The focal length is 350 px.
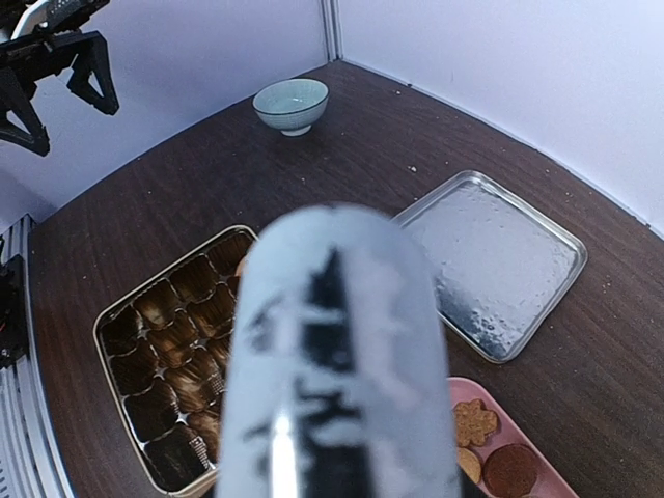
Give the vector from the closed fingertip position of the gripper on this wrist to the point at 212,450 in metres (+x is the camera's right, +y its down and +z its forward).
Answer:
(-0.094, 0.096, 0.127)

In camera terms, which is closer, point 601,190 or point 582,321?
point 582,321

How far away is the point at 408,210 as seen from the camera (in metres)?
0.383

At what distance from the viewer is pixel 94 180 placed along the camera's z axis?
1.763ft

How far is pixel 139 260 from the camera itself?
38.3 centimetres

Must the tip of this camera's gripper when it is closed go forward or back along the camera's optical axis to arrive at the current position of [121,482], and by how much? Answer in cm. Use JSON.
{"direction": "back", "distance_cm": 3.9}

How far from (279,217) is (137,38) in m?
0.411

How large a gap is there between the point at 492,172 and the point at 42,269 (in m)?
0.652

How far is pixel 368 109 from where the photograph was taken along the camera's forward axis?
1.773 feet

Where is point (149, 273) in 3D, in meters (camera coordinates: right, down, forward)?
(-0.218, 0.031, 0.370)

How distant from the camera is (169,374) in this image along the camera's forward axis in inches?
9.69

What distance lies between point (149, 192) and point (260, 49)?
36.4cm

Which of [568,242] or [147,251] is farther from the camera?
[147,251]

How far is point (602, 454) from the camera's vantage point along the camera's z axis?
0.205 metres

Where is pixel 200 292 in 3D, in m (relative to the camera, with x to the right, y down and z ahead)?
(-0.124, 0.041, 0.302)

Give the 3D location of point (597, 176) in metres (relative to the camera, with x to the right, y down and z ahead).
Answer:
(0.376, -0.101, 0.406)

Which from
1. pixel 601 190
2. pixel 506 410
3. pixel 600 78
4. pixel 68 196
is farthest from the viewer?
pixel 68 196

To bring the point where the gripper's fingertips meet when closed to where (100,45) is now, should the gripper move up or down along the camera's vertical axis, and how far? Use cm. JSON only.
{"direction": "up", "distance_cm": 24.8}

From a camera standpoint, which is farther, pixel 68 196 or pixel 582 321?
pixel 68 196

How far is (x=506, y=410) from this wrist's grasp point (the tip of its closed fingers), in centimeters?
22.5

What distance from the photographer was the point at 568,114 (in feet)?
1.302

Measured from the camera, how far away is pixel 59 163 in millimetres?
475

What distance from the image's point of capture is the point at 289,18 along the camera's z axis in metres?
0.603

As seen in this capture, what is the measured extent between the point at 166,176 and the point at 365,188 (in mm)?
299

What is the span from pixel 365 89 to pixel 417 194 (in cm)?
28.5

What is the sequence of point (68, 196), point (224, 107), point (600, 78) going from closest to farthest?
point (600, 78), point (68, 196), point (224, 107)

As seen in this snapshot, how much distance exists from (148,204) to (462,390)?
17.65 inches
